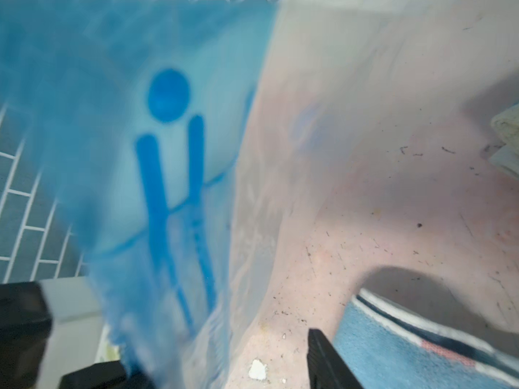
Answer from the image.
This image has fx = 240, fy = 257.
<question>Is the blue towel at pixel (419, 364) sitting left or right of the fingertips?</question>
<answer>The answer is right.</answer>
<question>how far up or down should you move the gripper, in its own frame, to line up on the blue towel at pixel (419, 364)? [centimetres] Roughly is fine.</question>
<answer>You'd move 6 cm down.</answer>
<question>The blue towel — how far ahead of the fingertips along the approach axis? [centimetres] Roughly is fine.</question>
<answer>About 3 cm along the axis.</answer>
